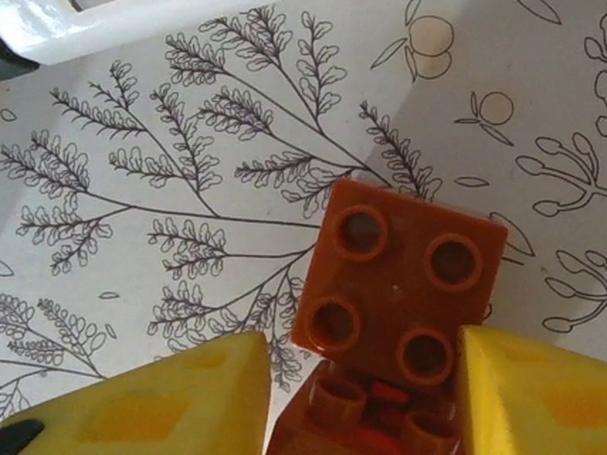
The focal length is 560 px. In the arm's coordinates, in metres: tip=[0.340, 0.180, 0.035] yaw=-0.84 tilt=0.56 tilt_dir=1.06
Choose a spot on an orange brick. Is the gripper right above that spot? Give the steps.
Orange brick: pixel (399, 284)
Where the gripper would land: (370, 349)
Error right in the image ≈ 0.005 m
Error up in the image ≈ 0.012 m
Image right, in the arm's axes = (cos(yaw), sin(yaw)) = (cos(-0.84), sin(-0.84)) = (0.667, -0.745)
Image up, in the arm's axes = (-sin(yaw), cos(yaw)) = (0.745, 0.667)
Move = error right × image right + error up × image up = 0.005 × (0.667, -0.745) + 0.012 × (0.745, 0.667) = (0.012, 0.004) m
Target = tip + move = (0.340, 0.180) + (0.012, 0.004) = (0.352, 0.184) m
Distance to move = √(0.012² + 0.004²) = 0.013 m
Lined up (within 0.02 m)? 0.013 < 0.02, so yes
